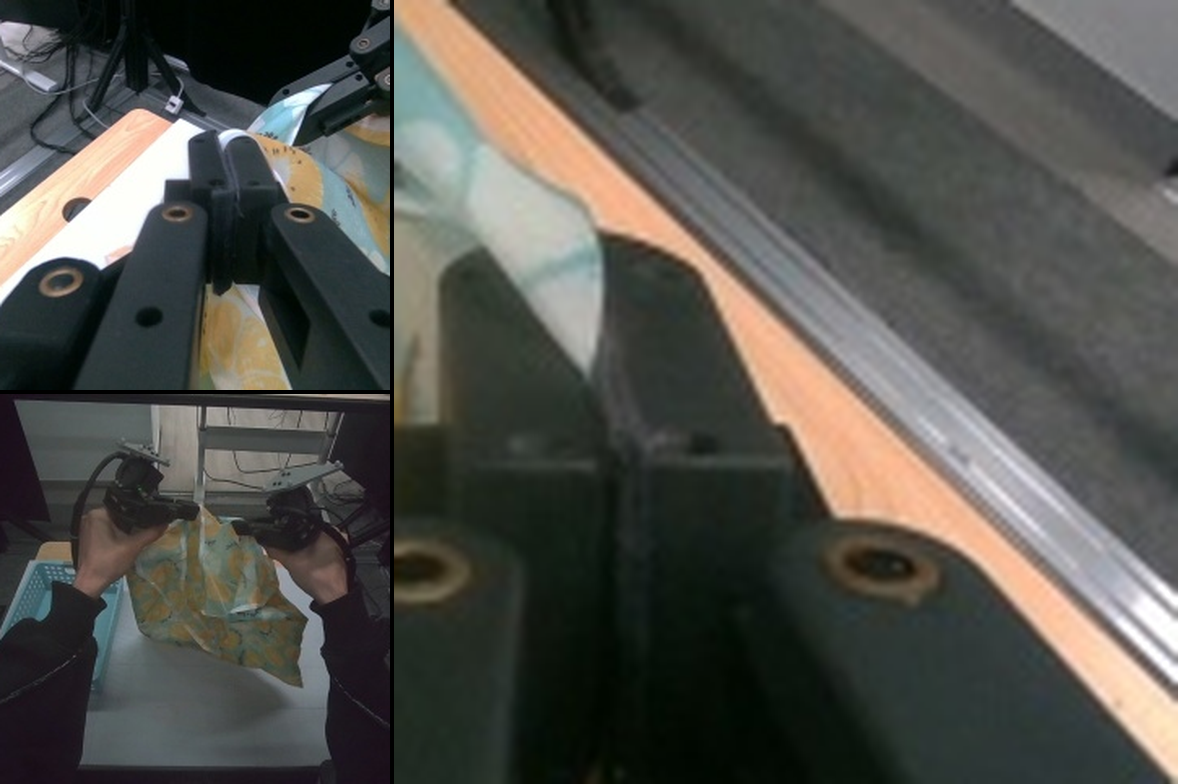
What's the camera depth reading for the spot at (941,623)? Use millimetres. Reply in plain English.

Its depth is about 72 millimeters.

Camera-to-spot at (788,635) range? Use millimetres. Reply in plain English.

It's about 71 millimeters away.

From the camera's point of view, which is nearer: the spot at (941,34) or the spot at (845,288)? Reply in plain English.

The spot at (845,288) is nearer.

As seen in the photo, which lies farther from the camera: the spot at (593,559) or the spot at (1130,338)? Reply in plain English.

It's the spot at (1130,338).

How far away from the viewer does the spot at (662,338) sit? Use millimetres. Reply in plain English.

That's 94 millimeters.

How far off is the spot at (788,635) from the spot at (662,338)? Use millimetres. Reply in plain English.

29 millimeters

